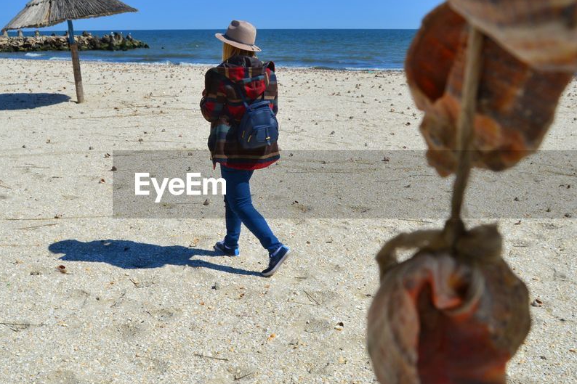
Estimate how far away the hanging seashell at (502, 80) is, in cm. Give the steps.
Endpoints: (404, 59), (544, 139)
True size ≈ 20.2 cm
Size in pixels = √((544 − 404)² + (139 − 59)²) = 161 px
Focal length ≈ 610 px
Distance = focal length × true size ÷ size in pixels = 610 × 20.2 ÷ 161 = 76.5 cm
